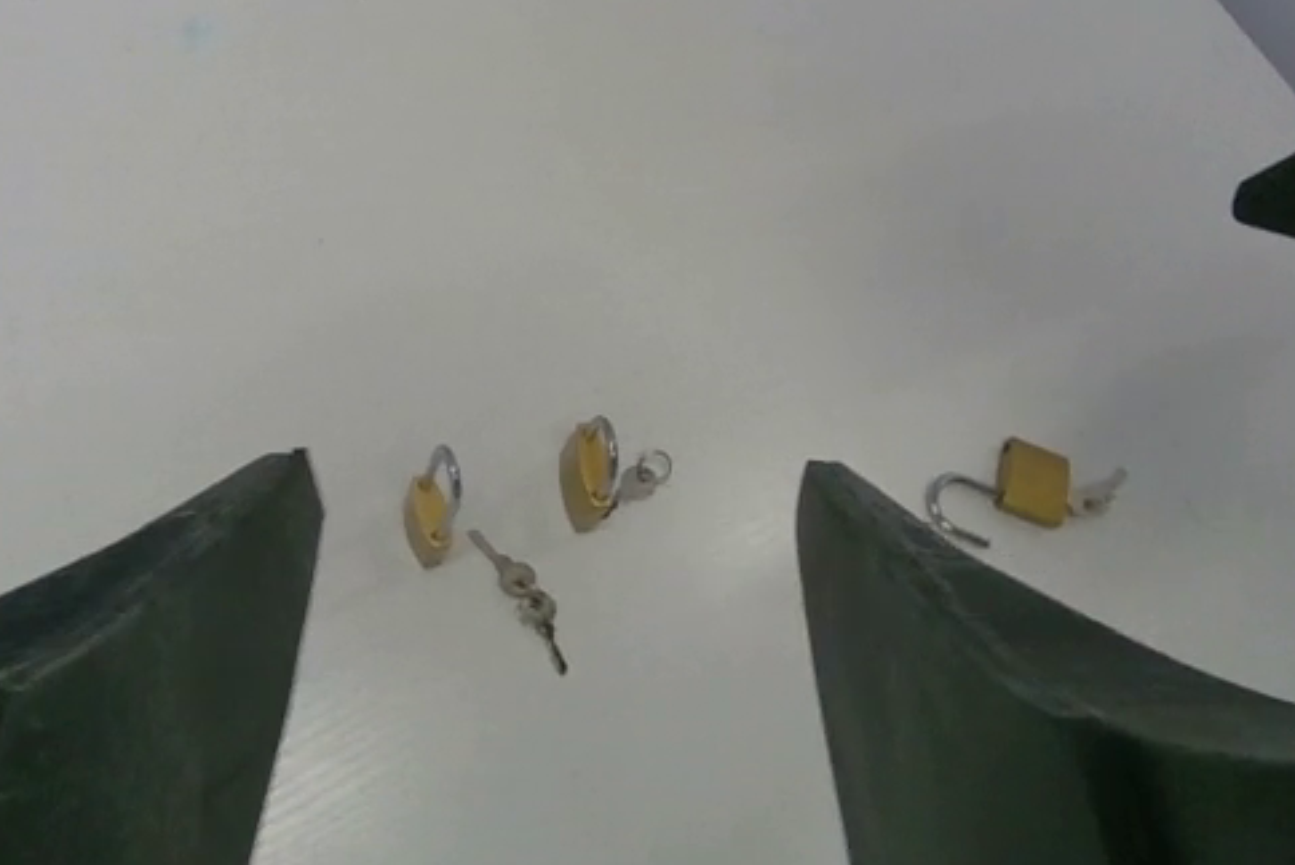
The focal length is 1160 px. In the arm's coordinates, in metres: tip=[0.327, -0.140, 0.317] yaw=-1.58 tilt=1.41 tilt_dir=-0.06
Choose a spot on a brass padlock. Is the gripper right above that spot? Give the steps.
Brass padlock: pixel (434, 502)
Going straight down, the gripper lands at: (355, 807)
Offset right in the image: about 0.017 m
Offset up in the image: about 0.109 m
Image right, in the arm's axes = (cos(yaw), sin(yaw)) = (cos(-1.58), sin(-1.58)) = (-0.009, -1.000)
Image up, in the arm's axes = (-sin(yaw), cos(yaw)) = (1.000, -0.009)
Move = offset right * image right + offset up * image up = 0.017 * (-0.009, -1.000) + 0.109 * (1.000, -0.009) = (0.109, -0.018) m
New position = tip + move = (0.327, -0.140) + (0.109, -0.018) = (0.436, -0.158) m
Distance to move = sqrt(0.109^2 + (-0.018)^2) = 0.110 m
Lined up (within 0.02 m)? 0.110 >= 0.02, so no
